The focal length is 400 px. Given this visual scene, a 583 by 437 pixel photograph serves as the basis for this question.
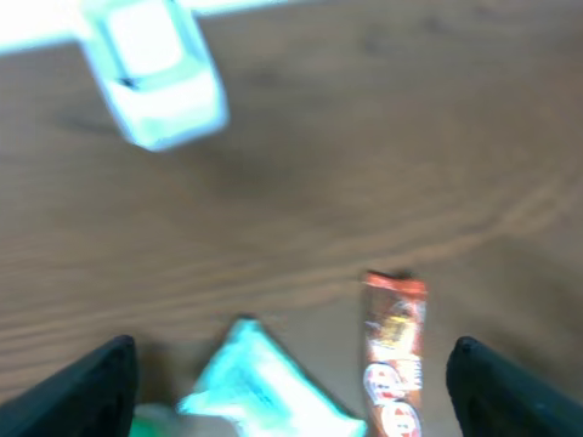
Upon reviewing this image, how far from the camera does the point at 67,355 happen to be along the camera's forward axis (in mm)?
323

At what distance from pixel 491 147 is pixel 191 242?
1.113ft

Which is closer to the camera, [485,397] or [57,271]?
[485,397]

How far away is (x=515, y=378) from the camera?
7.2cm

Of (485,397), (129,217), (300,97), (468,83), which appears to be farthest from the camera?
(468,83)

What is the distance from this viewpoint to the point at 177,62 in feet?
1.123

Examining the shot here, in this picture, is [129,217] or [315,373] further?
[129,217]

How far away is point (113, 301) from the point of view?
340 mm

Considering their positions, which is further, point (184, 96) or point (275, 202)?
point (275, 202)

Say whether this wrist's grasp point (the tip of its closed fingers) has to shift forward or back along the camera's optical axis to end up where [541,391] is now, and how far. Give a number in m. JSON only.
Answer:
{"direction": "back", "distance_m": 0.028}

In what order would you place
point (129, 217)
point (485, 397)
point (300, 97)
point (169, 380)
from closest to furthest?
point (485, 397), point (169, 380), point (129, 217), point (300, 97)

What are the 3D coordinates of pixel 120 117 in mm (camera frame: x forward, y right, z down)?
(395, -171, -102)

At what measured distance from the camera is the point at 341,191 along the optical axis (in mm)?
399

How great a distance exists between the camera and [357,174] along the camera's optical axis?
0.407 meters

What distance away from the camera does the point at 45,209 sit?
0.358 m

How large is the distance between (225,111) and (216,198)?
98mm

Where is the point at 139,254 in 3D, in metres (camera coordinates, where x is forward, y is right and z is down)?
(0.355, -0.137, 0.032)

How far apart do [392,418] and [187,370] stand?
7.04 inches

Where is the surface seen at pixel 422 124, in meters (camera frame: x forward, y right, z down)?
(0.437, 0.145, -0.104)

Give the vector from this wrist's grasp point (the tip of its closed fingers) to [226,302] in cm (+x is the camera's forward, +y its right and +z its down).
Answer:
(25.6, -5.7, 4.1)

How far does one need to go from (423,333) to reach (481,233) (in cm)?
12.3

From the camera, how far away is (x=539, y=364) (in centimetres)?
36.6

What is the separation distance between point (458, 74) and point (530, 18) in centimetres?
15.0

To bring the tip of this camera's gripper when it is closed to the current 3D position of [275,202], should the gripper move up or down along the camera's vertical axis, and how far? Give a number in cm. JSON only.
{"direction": "up", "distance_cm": 5.0}

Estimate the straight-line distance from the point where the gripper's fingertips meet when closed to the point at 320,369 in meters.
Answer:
0.267

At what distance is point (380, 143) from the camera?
42.2 cm

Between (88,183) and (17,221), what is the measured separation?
6.8cm
